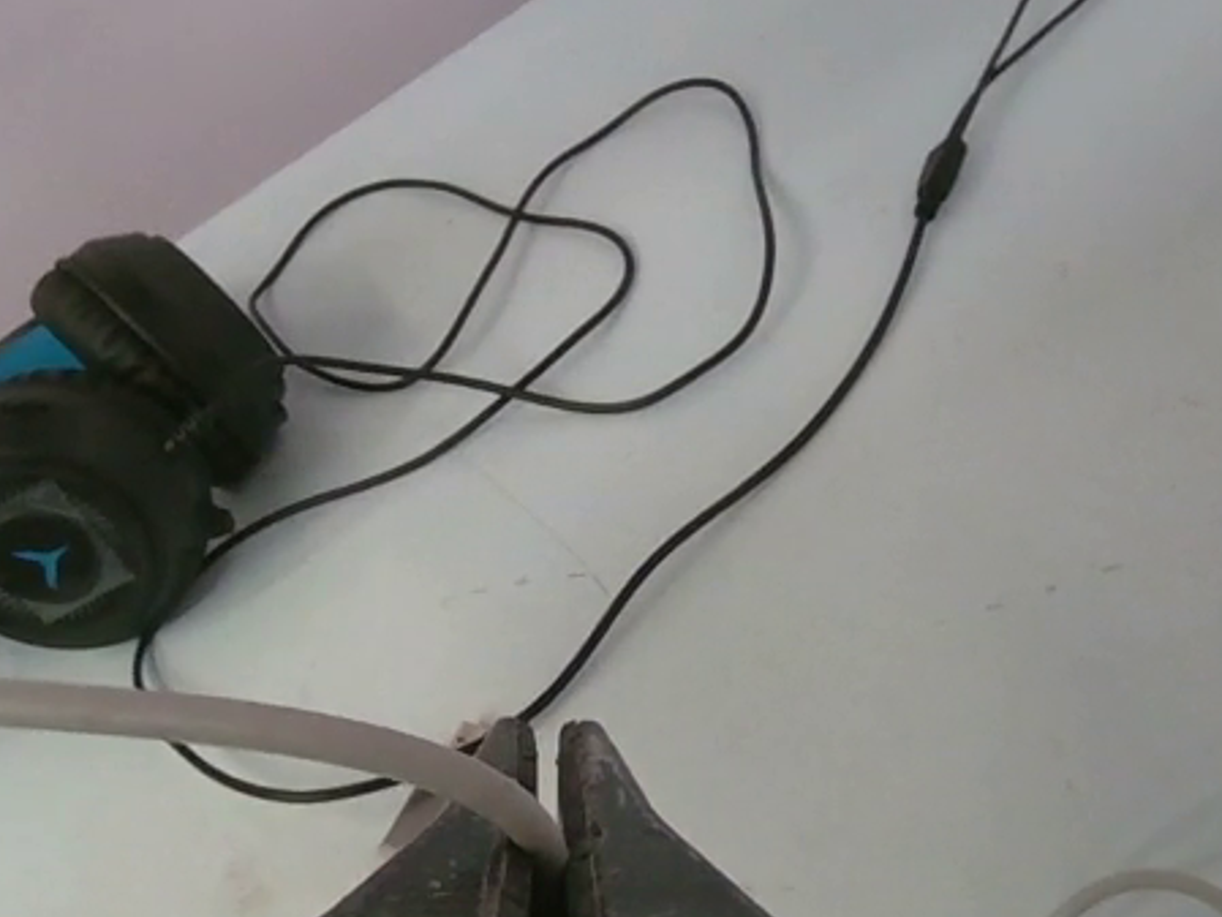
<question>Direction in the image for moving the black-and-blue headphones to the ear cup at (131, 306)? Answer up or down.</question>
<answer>Up.</answer>
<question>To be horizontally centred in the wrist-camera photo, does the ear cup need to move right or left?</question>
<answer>Right.</answer>
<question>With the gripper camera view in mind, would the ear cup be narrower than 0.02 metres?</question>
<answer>No.</answer>
